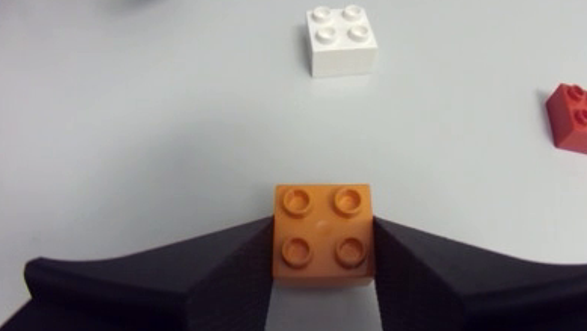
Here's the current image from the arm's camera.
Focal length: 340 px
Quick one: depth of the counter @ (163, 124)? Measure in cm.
~15.9 centimetres
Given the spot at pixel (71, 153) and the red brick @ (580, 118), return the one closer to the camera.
The red brick @ (580, 118)
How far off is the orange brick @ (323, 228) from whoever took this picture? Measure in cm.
~10.4 centimetres
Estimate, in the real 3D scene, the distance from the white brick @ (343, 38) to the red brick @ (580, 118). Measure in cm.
~12.9 centimetres
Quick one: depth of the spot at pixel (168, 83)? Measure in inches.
~6.8 inches
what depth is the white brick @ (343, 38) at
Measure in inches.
~6.1 inches
